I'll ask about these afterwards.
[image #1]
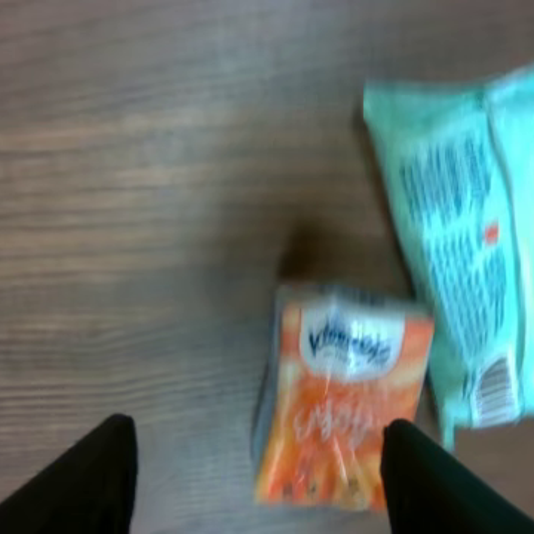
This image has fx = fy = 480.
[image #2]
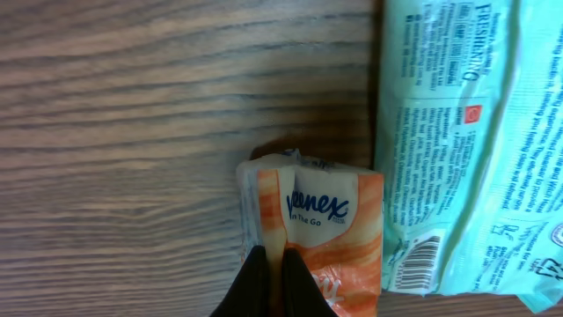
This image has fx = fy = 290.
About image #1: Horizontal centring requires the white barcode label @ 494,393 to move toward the left.
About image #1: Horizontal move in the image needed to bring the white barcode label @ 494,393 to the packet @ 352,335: left.
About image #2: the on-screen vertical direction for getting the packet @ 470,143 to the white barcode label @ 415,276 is down
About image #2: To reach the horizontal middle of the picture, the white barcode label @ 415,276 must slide left.
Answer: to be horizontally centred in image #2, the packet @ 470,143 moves left.
